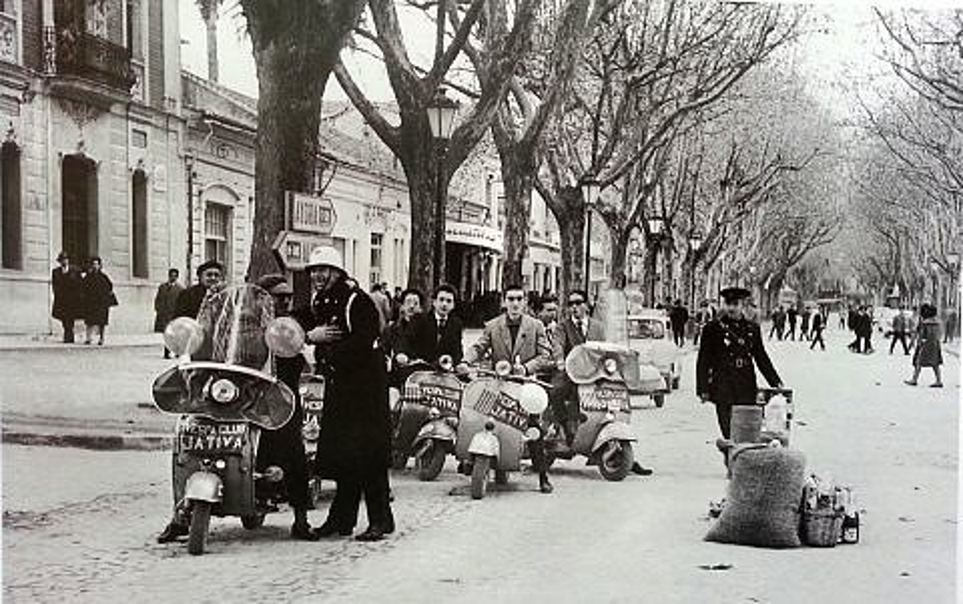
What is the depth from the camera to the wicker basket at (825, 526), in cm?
459.4
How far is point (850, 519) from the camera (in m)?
4.668
